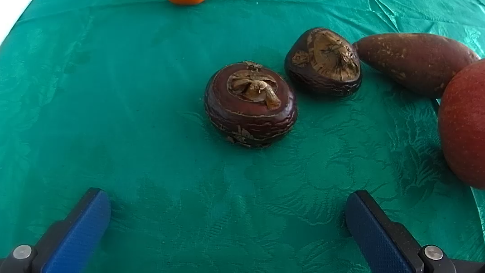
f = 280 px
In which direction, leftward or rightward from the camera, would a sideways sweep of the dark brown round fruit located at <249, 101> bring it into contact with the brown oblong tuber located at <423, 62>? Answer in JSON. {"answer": "rightward"}
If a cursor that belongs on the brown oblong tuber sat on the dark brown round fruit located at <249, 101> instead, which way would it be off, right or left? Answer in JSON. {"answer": "left"}
